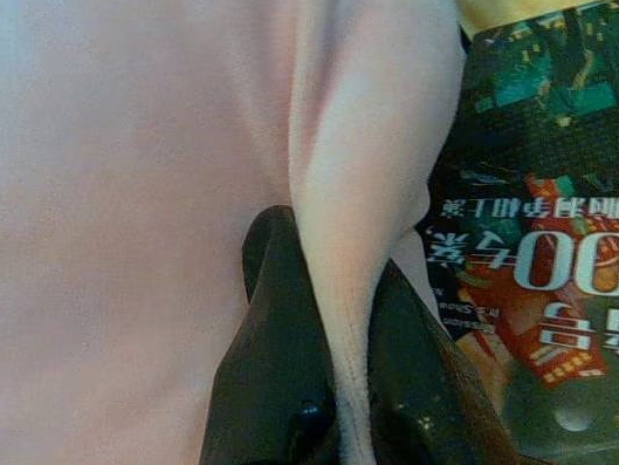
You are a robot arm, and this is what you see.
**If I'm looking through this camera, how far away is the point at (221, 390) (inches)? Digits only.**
2.5

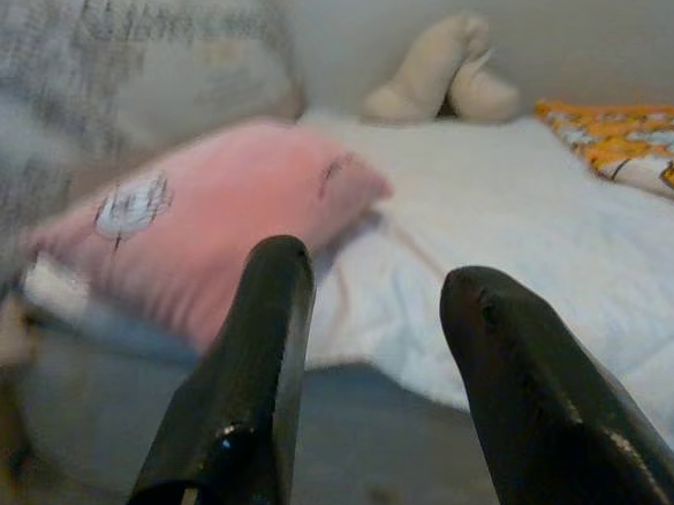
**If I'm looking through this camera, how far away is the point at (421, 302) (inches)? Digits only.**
20.9

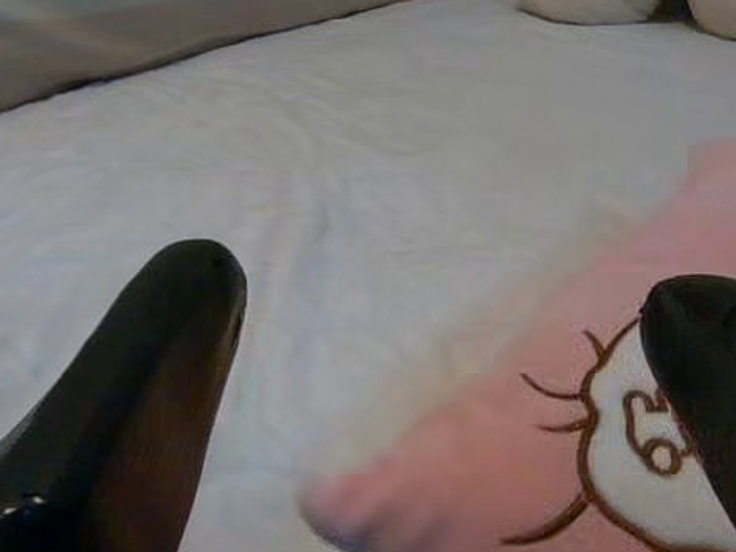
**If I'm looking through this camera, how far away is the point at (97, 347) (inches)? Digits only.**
2.9

